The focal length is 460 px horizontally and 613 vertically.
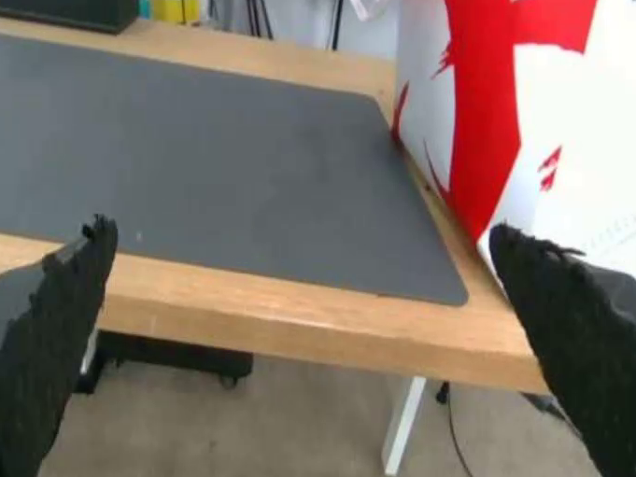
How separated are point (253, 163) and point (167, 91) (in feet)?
0.59

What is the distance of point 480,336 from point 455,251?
0.277 ft

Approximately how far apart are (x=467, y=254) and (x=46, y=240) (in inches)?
12.38

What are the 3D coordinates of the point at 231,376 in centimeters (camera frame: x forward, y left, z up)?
(146.2, 29.0, -34.2)

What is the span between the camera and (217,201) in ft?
1.20

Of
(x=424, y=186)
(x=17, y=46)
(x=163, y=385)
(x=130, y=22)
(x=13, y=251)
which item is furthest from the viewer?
(x=163, y=385)

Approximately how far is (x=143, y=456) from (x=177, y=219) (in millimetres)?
1053

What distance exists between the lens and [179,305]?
268mm

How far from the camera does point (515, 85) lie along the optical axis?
29.3cm

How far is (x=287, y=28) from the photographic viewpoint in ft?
10.19

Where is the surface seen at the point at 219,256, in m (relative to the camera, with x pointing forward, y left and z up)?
(0.310, 0.070, -0.009)

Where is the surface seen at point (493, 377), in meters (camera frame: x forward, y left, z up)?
(0.291, -0.107, -0.065)

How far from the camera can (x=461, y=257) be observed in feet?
1.19

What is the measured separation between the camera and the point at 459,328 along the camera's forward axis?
0.30 metres

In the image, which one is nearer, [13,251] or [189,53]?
[13,251]

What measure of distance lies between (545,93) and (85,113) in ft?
1.37

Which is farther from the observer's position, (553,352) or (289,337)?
(289,337)

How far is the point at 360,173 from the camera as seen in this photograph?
44.9cm

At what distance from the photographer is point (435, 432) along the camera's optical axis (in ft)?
4.93

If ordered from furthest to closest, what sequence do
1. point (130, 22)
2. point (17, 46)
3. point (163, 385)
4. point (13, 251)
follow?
point (163, 385), point (130, 22), point (17, 46), point (13, 251)

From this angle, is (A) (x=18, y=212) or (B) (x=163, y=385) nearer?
(A) (x=18, y=212)

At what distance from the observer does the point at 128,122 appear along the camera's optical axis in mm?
447

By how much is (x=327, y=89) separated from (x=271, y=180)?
0.876ft
